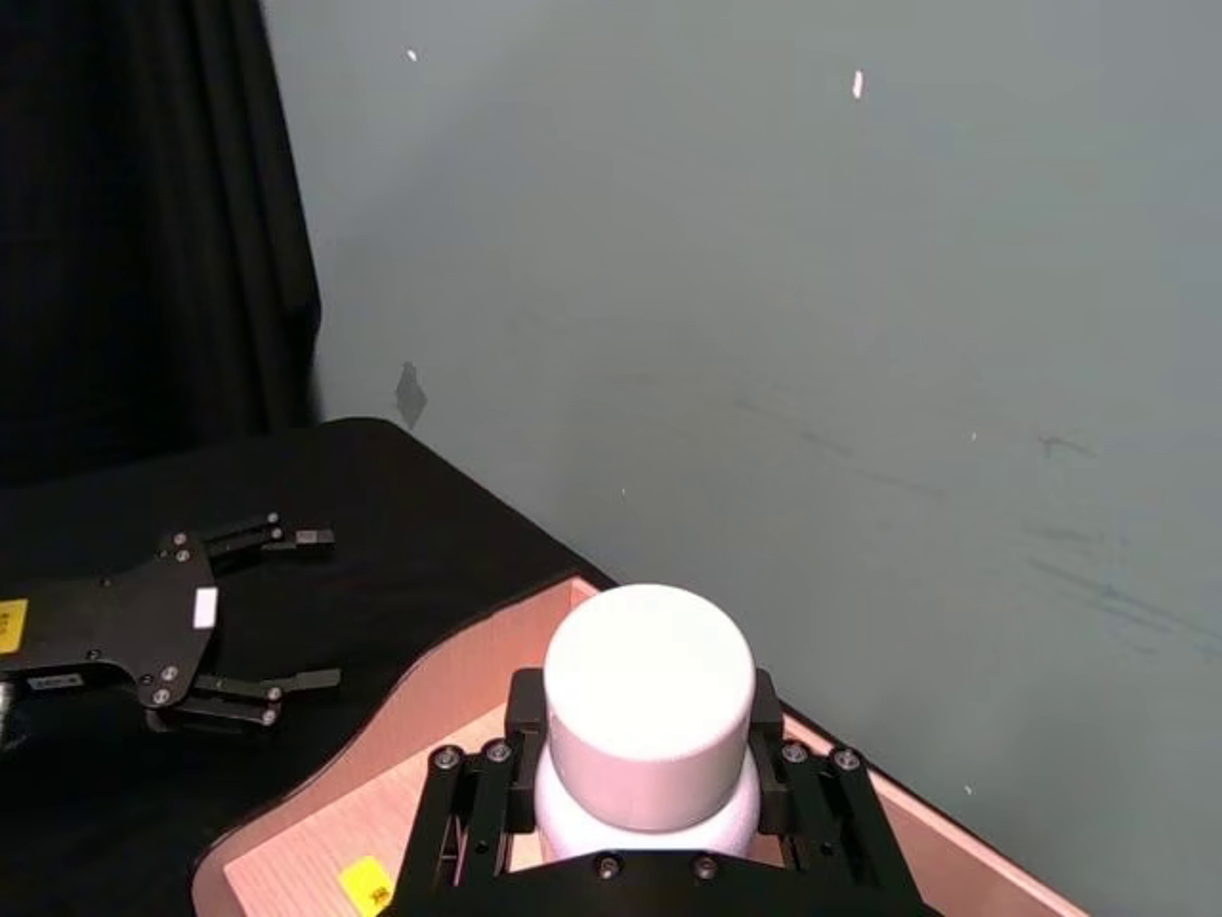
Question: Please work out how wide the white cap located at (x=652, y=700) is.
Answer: 3.2 cm

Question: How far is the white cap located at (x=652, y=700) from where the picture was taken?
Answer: 11.9 cm

